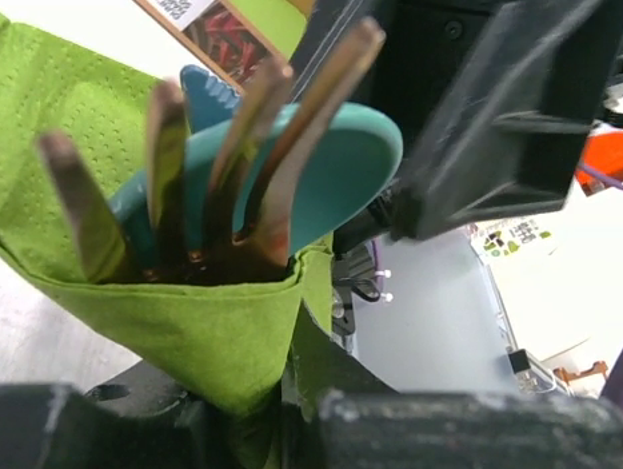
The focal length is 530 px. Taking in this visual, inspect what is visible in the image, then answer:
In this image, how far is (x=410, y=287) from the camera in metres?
0.618

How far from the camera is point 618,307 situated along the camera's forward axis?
216.1cm

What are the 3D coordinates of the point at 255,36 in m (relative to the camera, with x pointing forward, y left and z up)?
(0.438, 0.047, 0.167)

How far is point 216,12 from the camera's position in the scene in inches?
16.53

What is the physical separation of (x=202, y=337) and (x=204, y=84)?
0.143ft

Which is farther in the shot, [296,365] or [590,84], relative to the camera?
[590,84]

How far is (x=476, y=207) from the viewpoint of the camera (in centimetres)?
13.1

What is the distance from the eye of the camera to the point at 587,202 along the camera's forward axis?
245.6cm

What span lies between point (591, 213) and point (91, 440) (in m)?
2.718

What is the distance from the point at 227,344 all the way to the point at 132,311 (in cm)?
1.3

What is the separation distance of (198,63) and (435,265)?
16.96 inches

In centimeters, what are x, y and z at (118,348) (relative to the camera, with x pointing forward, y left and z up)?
(26.0, 9.8, -5.7)

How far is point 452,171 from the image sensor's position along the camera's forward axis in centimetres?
10.7

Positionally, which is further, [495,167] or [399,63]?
[399,63]

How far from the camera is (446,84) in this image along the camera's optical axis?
0.550ft

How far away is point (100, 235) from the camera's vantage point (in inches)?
2.52

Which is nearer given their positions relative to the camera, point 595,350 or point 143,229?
point 143,229

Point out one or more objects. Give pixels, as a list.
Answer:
- paper napkin (12, 118)
